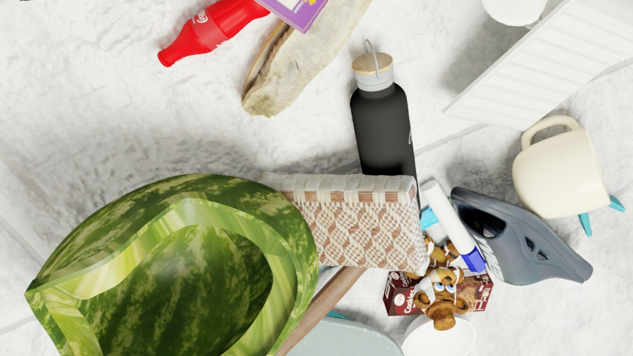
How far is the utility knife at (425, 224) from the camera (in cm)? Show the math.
Opposite edges: (319, 272), (432, 208)
True span across the line of sight: about 16.3 cm
Span in pixels = sqrt((432 - 319)^2 + (272 - 208)^2) = 130 px
Focal length: about 640 px
Distance from the camera = focal length * true span / span in pixels = 640 * 16.3 / 130 = 80.2 cm
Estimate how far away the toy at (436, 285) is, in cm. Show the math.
Opposite edges: (426, 234), (446, 330)
True span across the line of sight: about 12.4 cm
Span in pixels = sqrt((446 - 426)^2 + (330 - 234)^2) = 98 px
Distance from the camera = focal length * true span / span in pixels = 640 * 12.4 / 98 = 81.0 cm
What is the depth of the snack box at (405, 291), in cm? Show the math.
Opposite edges: (383, 293), (490, 294)
True span across the line of sight: about 14.5 cm
Span in pixels = sqrt((490 - 383)^2 + (294 - 293)^2) = 107 px
Distance from the camera = focal length * true span / span in pixels = 640 * 14.5 / 107 = 86.7 cm
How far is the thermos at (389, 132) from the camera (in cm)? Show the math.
Opposite edges: (365, 41), (417, 203)
True span across the line of sight: about 18.6 cm
Span in pixels = sqrt((417 - 365)^2 + (203 - 41)^2) = 170 px
Distance from the camera = focal length * true span / span in pixels = 640 * 18.6 / 170 = 70.0 cm
